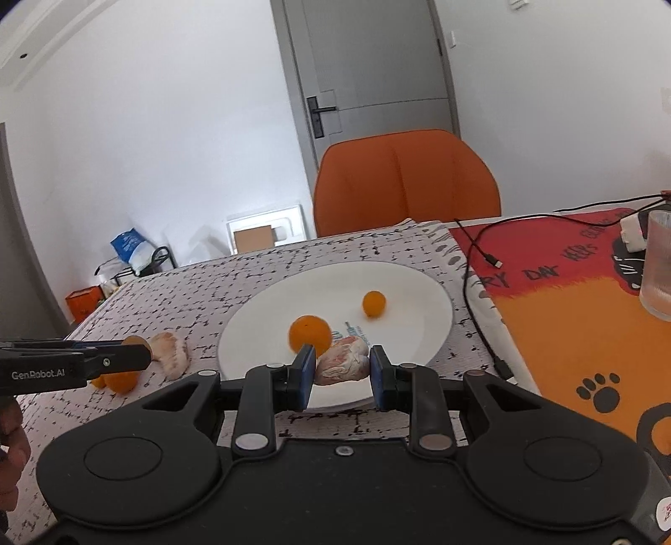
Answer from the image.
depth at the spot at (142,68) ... 4.3 feet
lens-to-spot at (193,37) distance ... 4.1 feet
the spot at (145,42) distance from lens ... 4.0 feet
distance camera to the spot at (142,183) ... 5.5 feet
